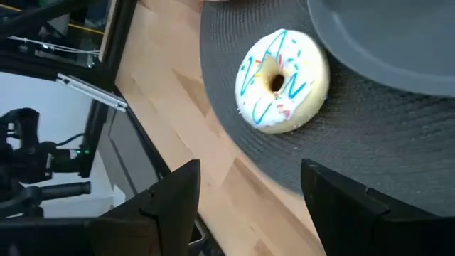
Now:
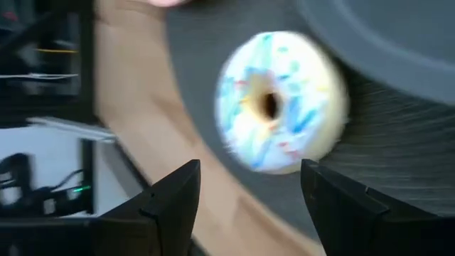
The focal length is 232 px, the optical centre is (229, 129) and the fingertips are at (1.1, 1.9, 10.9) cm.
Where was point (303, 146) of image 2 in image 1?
[294, 108]
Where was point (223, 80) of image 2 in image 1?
[245, 58]
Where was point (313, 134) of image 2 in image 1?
[302, 100]
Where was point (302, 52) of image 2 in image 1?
[306, 44]
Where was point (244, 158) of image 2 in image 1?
[249, 116]
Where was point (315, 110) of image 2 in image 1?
[306, 83]
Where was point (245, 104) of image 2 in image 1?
[258, 78]
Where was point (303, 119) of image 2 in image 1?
[297, 89]
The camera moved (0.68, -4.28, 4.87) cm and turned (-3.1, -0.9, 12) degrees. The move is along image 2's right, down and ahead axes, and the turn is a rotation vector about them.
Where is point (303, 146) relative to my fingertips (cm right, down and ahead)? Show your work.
Match in image 1: (294, 108)
Lens distortion: small
Without the rotation = (294, 108) rotated by (3.1, 0.9, -12) degrees = (291, 82)
Parallax in y = 82 - 146 = -64 px
Pixels from centre = 82 - 129 = -47 px
Depth = (focal length * move down - pixels from centre * move ahead) / parallax = (232 * (-4.28) - (-47) * 4.87) / (-64) = (-992.96 - (-228.89)) / (-64) = -764.07 / (-64) = 11.9 cm
Right of the camera = (x - centre x) * depth / focal length = (303 - 229) * 11.9 / 232 = 3.8 cm
Down from the camera = (y - centre y) * depth / focal length = (146 - 129) * 11.9 / 232 = 0.9 cm
Offset = (right, down, depth) - fingertips = (3.8, 0.9, 11.9) - (1.1, 1.9, 10.9) = (2.7, -1.0, 1.0) cm
Between the fingers? maybe
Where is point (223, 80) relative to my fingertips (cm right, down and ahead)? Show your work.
Match in image 1: (245, 58)
Lens distortion: small
Without the rotation = (245, 58) rotated by (3.1, 0.9, -12) degrees = (232, 42)
Parallax in y = 42 - 80 = -38 px
Pixels from centre = 42 - 129 = -87 px
Depth = (focal length * move down - pixels from centre * move ahead) / parallax = (232 * (-4.28) - (-87) * 4.87) / (-38) = (-992.96 - (-423.69)) / (-38) = -569.27 / (-38) = 15.0 cm
Right of the camera = (x - centre x) * depth / focal length = (223 - 229) * 15.0 / 232 = -0.4 cm
Down from the camera = (y - centre y) * depth / focal length = (80 - 129) * 15.0 / 232 = -3.2 cm
Offset = (right, down, depth) - fingertips = (-0.4, -3.2, 15.0) - (1.1, 1.9, 10.9) = (-1.5, -5.1, 4.1) cm
Between the fingers? no
